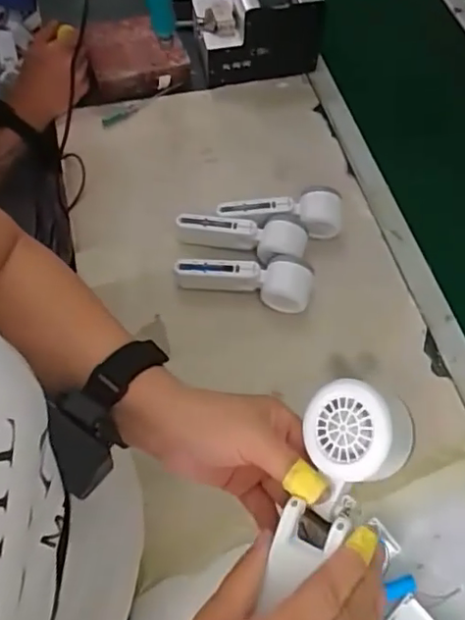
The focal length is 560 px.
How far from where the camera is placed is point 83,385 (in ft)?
1.289

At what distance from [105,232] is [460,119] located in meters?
0.708

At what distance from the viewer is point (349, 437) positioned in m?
0.348

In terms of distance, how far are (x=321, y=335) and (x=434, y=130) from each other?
592 millimetres

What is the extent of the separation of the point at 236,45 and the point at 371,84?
0.400 m

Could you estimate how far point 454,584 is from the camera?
0.591m

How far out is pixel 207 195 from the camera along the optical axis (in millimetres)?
766

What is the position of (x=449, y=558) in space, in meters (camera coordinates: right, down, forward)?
(0.223, 0.242, 0.601)

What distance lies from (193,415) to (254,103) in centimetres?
58.3

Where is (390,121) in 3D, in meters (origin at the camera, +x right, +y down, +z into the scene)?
(0.333, -0.397, 1.093)

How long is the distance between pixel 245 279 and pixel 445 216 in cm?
68.8

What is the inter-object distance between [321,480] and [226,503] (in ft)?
0.862

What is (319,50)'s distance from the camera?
2.634 feet

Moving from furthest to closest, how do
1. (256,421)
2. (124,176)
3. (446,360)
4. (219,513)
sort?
1. (124,176)
2. (446,360)
3. (219,513)
4. (256,421)

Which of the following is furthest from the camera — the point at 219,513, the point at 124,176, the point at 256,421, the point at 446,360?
the point at 124,176

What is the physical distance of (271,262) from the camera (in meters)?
0.686

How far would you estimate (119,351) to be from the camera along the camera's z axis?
405mm

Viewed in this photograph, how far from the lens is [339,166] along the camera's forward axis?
778mm

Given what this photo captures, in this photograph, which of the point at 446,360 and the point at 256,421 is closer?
the point at 256,421

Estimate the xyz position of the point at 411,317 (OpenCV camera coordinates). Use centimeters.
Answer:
(22.8, 0.4, 69.8)

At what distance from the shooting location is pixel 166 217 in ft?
2.473

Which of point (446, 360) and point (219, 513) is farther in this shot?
point (446, 360)
